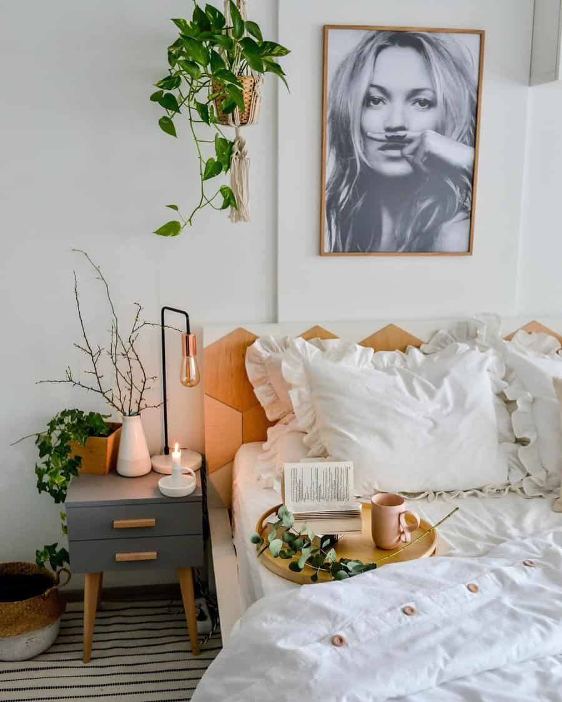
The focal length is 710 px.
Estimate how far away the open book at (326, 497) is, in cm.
179.3
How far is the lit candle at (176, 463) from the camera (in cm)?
223.0
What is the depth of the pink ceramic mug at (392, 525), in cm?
167.8
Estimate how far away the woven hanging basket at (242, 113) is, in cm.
215.8
